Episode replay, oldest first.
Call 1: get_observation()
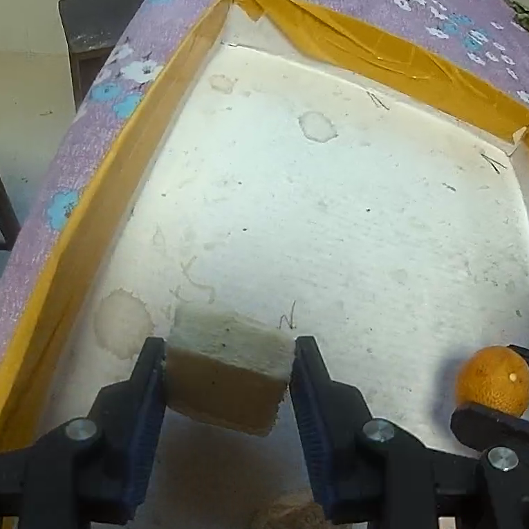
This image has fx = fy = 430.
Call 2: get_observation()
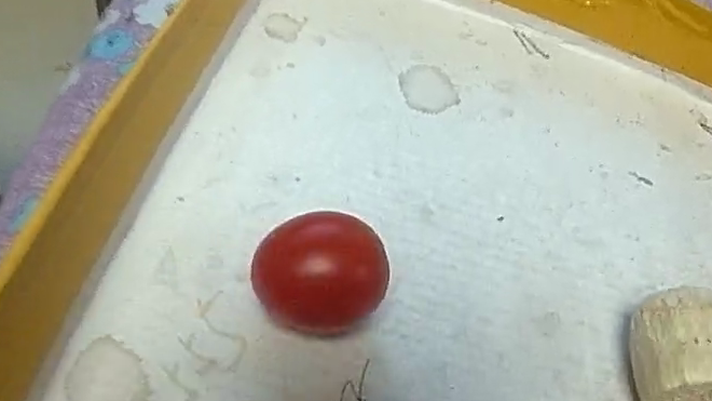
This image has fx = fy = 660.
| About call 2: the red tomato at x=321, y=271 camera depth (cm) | 15.1 |
